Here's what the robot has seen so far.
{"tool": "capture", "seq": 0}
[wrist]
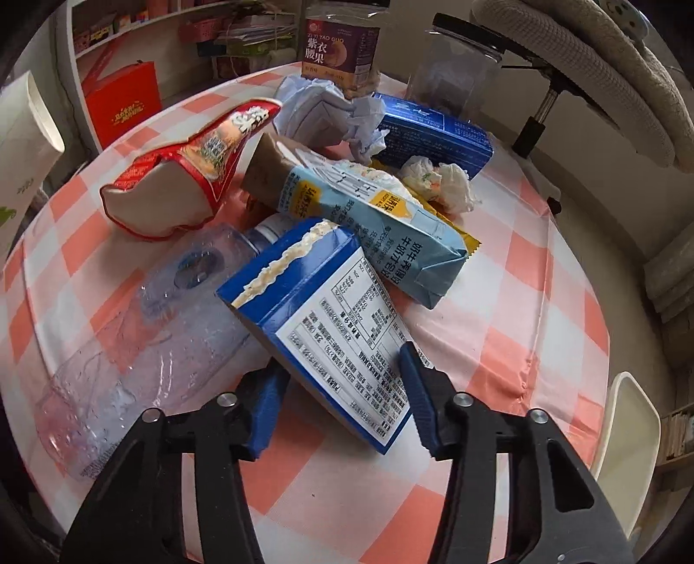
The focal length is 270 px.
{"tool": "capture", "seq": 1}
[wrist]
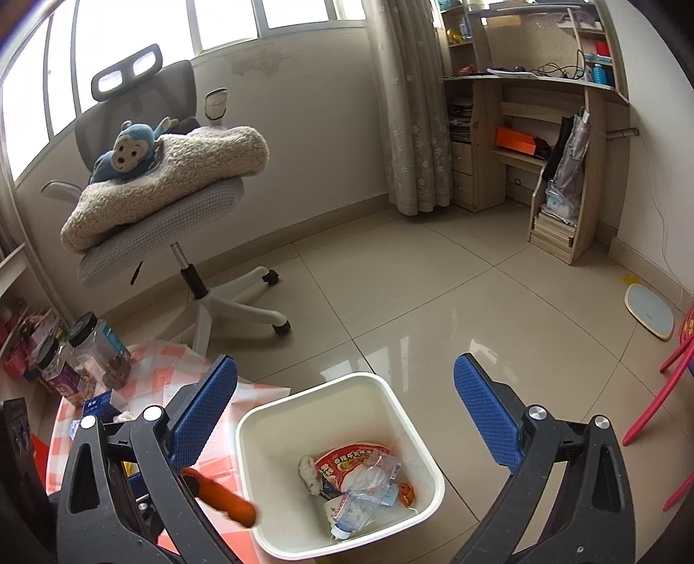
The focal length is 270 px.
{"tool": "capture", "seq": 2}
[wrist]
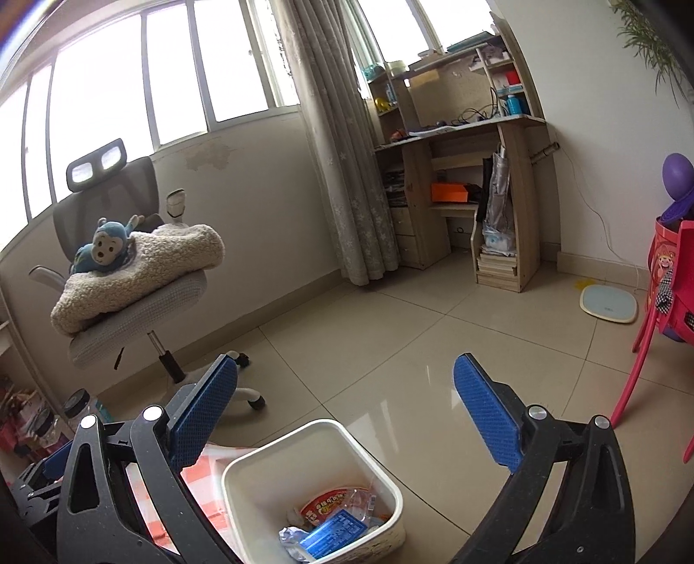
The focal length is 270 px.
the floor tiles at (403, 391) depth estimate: 73.8 cm
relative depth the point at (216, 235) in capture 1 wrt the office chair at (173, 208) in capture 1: 73.9 cm
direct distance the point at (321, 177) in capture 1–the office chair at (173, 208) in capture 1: 92.4 cm
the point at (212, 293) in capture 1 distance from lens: 81.3 cm
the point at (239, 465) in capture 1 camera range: 26.4 cm
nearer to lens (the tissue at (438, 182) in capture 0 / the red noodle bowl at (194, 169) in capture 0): the red noodle bowl
